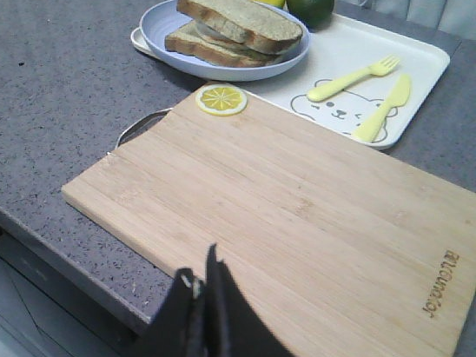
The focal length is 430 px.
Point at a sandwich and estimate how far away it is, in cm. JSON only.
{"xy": [234, 31], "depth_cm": 50.3}
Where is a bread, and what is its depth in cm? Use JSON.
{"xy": [185, 40], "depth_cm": 54.3}
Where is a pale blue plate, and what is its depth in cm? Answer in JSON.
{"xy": [161, 18], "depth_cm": 59.8}
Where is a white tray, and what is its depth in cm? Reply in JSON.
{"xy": [349, 44], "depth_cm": 61.5}
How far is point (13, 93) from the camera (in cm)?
51.5
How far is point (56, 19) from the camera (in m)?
0.649
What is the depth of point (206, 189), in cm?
39.3
